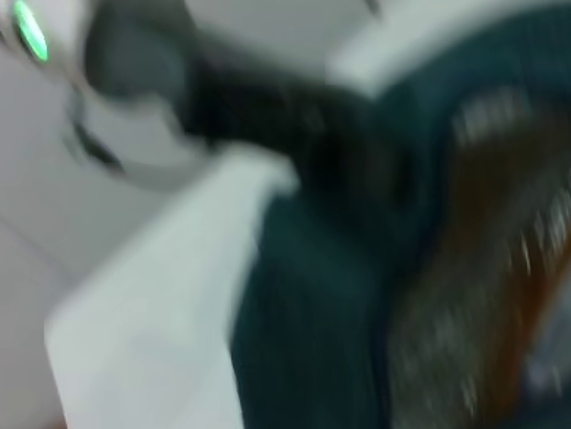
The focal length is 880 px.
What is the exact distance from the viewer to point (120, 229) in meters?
1.610

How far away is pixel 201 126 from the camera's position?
358mm

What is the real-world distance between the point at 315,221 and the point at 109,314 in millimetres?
451

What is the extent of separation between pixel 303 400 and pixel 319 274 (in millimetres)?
51

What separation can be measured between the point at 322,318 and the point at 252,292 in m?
0.036

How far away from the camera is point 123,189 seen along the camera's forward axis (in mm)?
1567

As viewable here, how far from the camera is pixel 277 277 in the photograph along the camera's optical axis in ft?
1.129

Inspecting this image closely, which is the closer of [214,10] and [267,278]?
[267,278]

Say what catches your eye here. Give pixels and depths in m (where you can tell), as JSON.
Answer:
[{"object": "banana", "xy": [561, 265]}, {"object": "bag", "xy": [340, 338], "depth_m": 0.324}]

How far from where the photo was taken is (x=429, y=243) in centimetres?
32.7

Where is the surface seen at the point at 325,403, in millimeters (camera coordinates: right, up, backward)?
(15, -72, -333)

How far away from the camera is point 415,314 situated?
327mm

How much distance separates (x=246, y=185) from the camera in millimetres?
764

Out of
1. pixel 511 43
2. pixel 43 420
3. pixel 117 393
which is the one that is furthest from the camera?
pixel 43 420

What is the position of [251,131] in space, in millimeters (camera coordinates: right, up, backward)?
(-14, 33, -354)

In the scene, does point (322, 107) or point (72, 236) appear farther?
point (72, 236)

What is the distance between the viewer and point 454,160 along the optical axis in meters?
0.316

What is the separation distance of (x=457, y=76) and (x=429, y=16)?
1.511 feet
